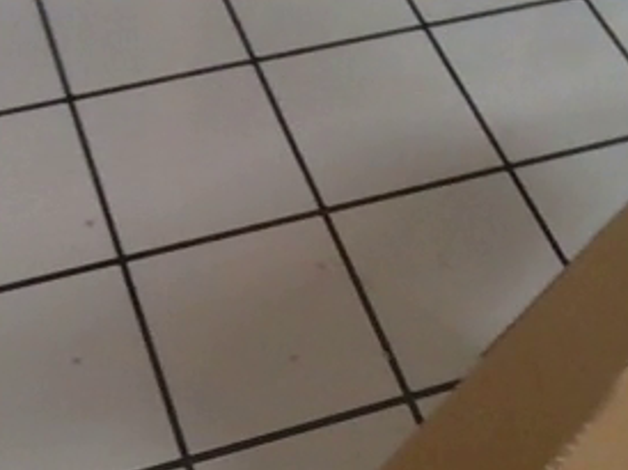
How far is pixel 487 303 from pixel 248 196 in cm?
12.1

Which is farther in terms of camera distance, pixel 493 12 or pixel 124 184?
pixel 493 12

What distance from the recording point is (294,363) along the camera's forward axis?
39.5cm

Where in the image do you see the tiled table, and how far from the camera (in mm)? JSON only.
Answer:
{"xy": [5, 411], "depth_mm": 360}

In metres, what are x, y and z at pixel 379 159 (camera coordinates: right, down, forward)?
(0.031, -0.037, 0.465)

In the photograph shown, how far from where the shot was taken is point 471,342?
0.416m

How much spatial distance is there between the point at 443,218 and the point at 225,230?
0.346 ft

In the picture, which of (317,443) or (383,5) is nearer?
(317,443)

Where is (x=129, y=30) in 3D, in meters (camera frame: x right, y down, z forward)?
(-0.100, -0.109, 0.487)

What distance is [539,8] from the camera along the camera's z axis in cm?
54.2

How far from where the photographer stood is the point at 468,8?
53.4 cm

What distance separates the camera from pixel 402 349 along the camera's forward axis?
16.05 inches

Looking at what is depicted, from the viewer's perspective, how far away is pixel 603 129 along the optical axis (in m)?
0.498

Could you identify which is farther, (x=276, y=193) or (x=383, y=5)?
(x=383, y=5)

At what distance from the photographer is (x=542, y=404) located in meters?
0.214

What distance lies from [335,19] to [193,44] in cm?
8.1

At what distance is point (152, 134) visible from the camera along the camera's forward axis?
0.451 m

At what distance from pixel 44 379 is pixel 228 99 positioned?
178 mm

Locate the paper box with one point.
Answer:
[576, 436]
